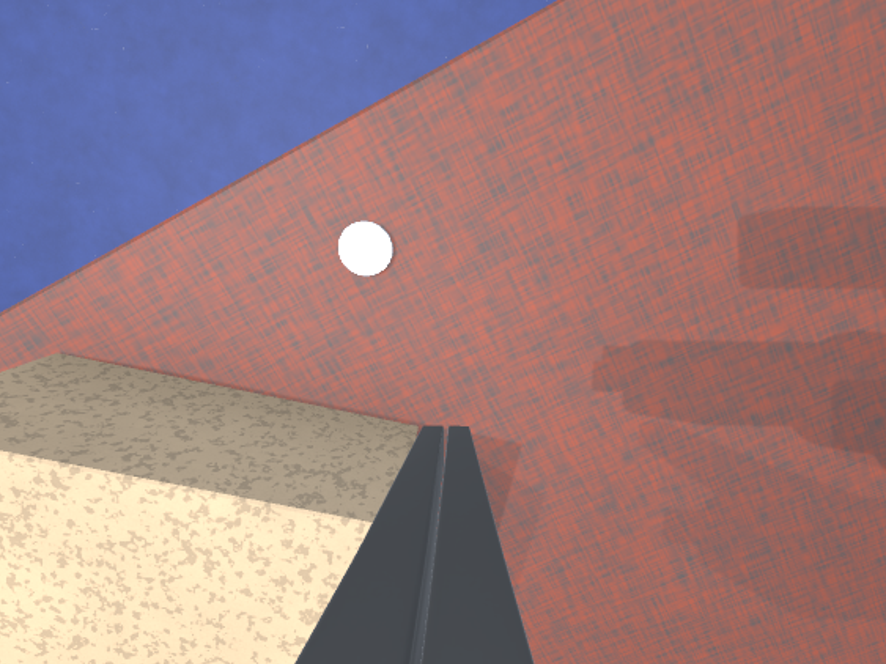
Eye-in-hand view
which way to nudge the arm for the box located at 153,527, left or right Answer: Left
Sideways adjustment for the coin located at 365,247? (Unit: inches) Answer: Left 1.5 inches
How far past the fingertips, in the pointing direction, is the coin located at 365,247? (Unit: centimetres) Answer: 9.1 centimetres
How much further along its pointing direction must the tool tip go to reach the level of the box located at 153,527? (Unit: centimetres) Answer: 2.5 centimetres
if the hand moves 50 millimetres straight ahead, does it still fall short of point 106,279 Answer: Yes
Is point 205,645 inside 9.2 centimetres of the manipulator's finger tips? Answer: No
